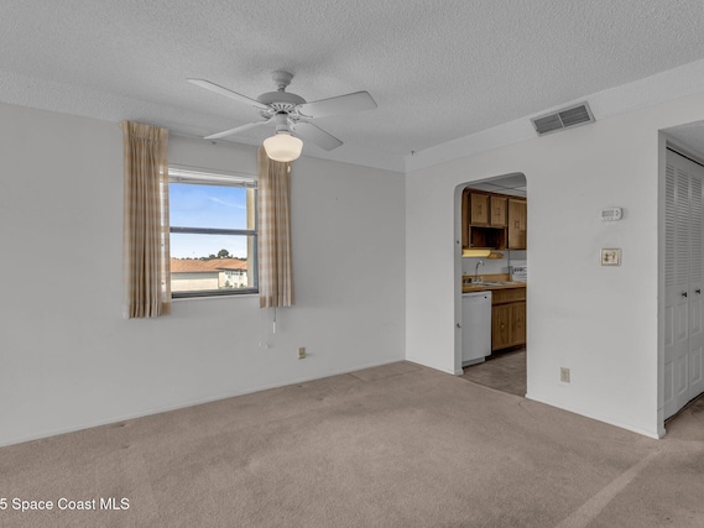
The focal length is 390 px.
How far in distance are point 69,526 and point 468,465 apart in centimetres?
215

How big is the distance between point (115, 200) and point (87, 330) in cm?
103

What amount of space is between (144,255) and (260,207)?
1.10m

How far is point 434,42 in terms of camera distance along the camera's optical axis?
2302mm

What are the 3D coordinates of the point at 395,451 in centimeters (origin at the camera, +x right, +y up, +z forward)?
(29, -125, 262)

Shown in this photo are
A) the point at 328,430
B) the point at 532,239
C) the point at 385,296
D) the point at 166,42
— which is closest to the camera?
the point at 166,42

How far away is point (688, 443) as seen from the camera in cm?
265

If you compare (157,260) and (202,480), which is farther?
(157,260)

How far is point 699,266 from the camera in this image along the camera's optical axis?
11.4 ft

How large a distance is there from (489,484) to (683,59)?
288 cm

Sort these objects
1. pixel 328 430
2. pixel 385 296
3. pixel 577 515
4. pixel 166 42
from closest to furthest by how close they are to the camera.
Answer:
1. pixel 577 515
2. pixel 166 42
3. pixel 328 430
4. pixel 385 296

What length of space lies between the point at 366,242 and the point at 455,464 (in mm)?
2651

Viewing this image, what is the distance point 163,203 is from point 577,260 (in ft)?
11.4

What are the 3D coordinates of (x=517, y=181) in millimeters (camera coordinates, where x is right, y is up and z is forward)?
(2179, 1088, 5129)

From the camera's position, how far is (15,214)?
2782 millimetres

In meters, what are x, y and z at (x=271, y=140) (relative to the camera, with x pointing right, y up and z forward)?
(-0.48, 0.74, 2.36)

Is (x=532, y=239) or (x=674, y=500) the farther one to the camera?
(x=532, y=239)

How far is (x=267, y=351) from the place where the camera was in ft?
12.8

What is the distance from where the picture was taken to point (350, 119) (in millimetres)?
3591

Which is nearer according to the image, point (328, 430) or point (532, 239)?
point (328, 430)

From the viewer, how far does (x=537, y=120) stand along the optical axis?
333cm

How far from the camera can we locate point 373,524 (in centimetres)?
191

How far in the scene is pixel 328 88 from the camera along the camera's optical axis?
2.90 meters
